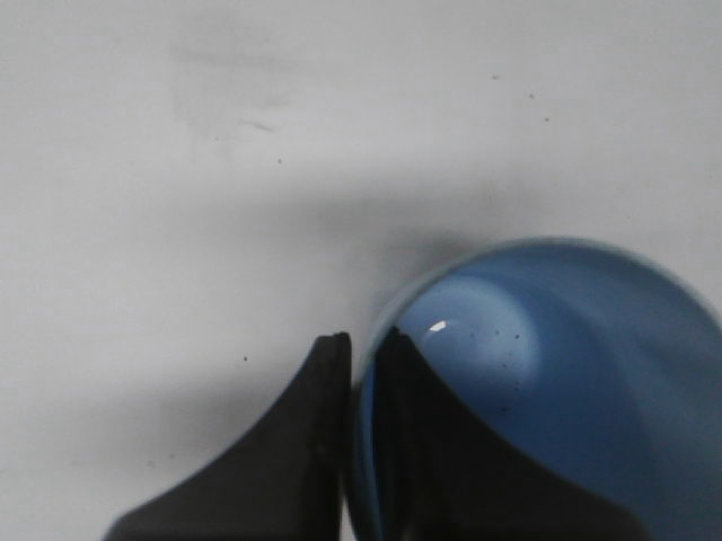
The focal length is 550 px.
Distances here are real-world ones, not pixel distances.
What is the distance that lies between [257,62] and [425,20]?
0.185ft

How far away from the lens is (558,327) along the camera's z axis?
16.7 centimetres

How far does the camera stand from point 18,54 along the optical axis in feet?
0.562

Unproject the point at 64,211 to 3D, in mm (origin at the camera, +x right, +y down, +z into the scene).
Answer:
(-91, -11, 172)

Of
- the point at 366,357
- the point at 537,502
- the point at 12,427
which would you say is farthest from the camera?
the point at 12,427

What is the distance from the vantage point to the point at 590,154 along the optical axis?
185mm

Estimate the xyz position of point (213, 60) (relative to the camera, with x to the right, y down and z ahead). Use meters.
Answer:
(-0.047, -0.059, 0.176)

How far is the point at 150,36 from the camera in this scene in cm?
17.5

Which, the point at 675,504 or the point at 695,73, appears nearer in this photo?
the point at 675,504

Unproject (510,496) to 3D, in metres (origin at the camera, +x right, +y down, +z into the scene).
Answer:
(0.017, 0.028, 0.062)

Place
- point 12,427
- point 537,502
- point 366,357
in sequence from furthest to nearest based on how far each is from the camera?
point 12,427 → point 366,357 → point 537,502

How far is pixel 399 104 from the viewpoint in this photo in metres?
0.181

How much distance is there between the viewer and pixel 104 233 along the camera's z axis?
0.566 ft

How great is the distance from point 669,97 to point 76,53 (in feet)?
0.633

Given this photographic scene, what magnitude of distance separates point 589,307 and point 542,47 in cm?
8.7

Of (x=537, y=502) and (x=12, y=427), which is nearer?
(x=537, y=502)

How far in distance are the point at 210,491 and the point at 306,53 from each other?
0.146 meters

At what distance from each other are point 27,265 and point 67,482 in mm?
68

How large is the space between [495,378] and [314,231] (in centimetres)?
7.5

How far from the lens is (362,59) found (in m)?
0.180

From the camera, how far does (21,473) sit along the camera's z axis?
170 millimetres

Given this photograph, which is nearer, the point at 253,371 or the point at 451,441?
the point at 451,441

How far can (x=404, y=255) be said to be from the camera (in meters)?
0.180
